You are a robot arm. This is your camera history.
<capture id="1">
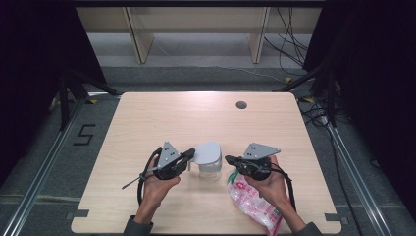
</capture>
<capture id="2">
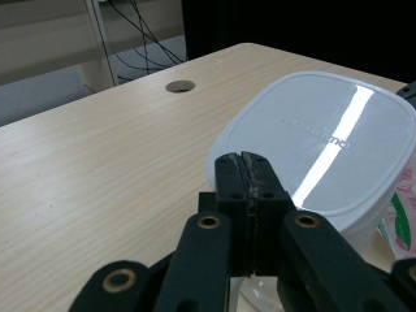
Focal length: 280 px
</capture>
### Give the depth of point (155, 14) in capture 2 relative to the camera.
1.57 meters or so.

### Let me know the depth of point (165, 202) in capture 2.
That's 0.27 meters.

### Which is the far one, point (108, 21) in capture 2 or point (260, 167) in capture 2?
The farther one is point (108, 21) in capture 2.

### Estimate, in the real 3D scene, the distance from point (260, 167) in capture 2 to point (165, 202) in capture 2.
roughly 0.18 meters

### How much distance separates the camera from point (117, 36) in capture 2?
It's roughly 1.53 meters from the lens.

